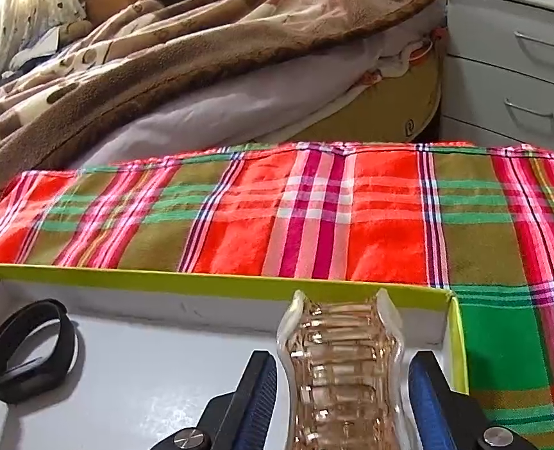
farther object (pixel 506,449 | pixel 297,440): Pixel 297,440
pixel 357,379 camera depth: 0.10 m
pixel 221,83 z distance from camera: 0.50 m
